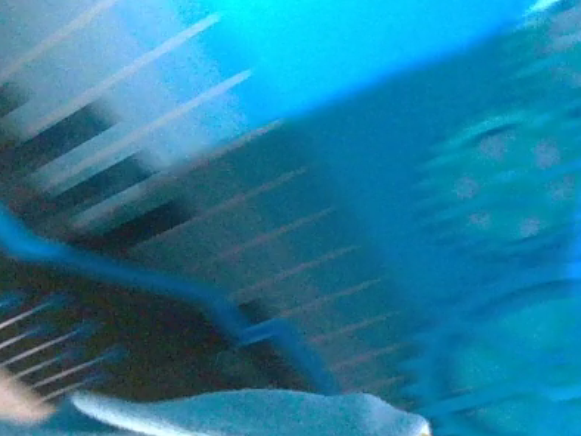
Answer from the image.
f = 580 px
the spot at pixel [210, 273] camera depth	48 centimeters
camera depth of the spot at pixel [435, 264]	44 centimeters
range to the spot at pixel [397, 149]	39 centimeters
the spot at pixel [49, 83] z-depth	40 centimeters
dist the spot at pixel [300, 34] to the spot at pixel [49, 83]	17 centimeters
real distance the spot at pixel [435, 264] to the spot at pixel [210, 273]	18 centimeters
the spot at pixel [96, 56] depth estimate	39 centimeters
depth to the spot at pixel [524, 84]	35 centimeters
